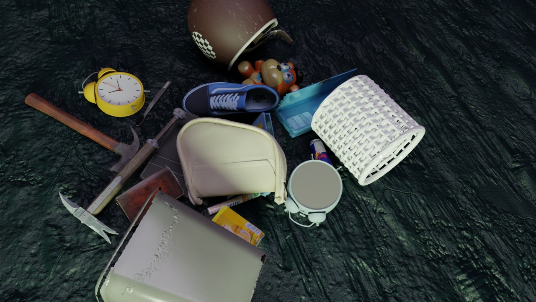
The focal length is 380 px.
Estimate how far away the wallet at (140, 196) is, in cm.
78.0
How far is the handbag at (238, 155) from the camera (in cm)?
81.8
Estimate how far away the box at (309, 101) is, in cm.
99.3
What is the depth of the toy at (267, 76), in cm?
102.3
